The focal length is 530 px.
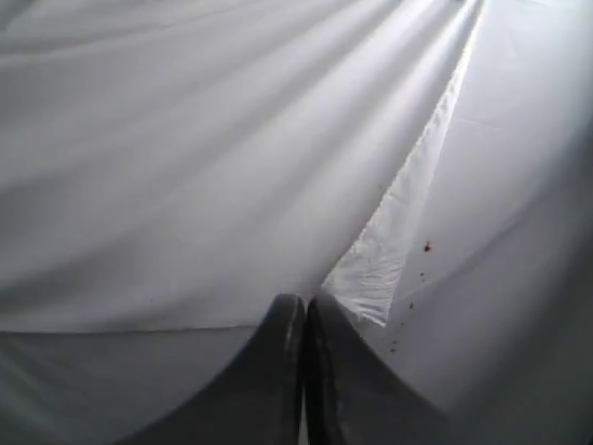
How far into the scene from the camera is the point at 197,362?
1.217 metres

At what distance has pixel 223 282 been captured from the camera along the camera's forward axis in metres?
1.133

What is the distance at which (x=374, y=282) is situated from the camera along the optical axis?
3.424ft

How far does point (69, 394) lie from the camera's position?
1.282 metres

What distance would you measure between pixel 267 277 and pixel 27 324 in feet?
1.904

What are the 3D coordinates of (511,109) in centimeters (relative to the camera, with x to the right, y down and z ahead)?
(38.6, -20.3, 95.7)

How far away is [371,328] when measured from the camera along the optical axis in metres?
1.127

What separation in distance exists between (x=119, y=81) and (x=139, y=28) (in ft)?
0.355

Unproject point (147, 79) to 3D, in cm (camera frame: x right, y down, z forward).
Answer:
(-28.6, -27.4, 102.0)

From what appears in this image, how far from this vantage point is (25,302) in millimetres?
1216

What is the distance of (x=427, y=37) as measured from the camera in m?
0.937

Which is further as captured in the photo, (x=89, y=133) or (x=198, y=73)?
(x=89, y=133)

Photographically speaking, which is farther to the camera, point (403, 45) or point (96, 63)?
point (96, 63)

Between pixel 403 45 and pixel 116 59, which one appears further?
pixel 116 59

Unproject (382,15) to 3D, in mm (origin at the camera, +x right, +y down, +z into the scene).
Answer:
(152, -365, 935)

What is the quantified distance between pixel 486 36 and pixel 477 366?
0.655m

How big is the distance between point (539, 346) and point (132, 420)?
924 millimetres

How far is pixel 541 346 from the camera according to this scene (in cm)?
108.3

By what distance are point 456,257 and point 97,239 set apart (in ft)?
2.445

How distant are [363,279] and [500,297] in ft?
0.914

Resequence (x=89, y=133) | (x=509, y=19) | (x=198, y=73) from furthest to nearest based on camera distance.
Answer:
(x=89, y=133) > (x=198, y=73) > (x=509, y=19)

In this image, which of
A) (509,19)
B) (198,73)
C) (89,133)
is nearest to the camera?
(509,19)

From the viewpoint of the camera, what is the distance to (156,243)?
3.700ft
